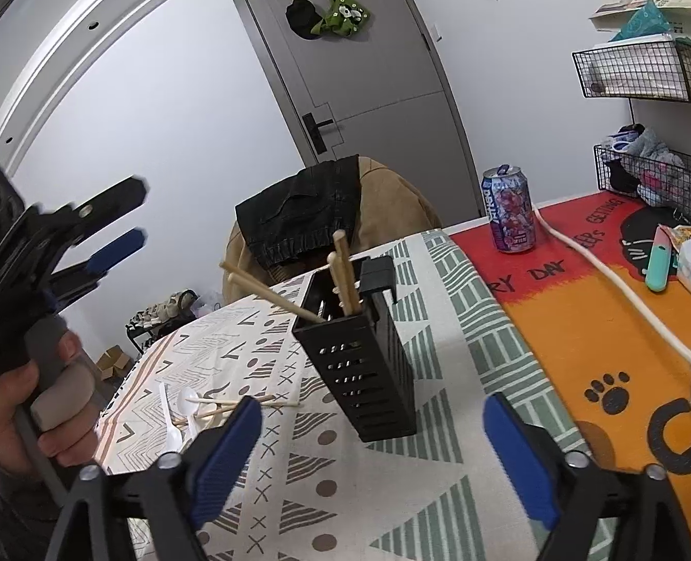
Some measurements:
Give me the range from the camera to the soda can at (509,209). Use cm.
That's 35.9 cm.
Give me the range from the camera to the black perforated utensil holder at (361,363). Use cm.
That's 18.9 cm.
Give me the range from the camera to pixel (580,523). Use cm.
That's 3.6 cm.
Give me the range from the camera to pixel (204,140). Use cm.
That's 155.0 cm.
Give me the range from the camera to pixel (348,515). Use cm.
That's 17.8 cm.
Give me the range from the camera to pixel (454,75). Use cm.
That's 128.6 cm.
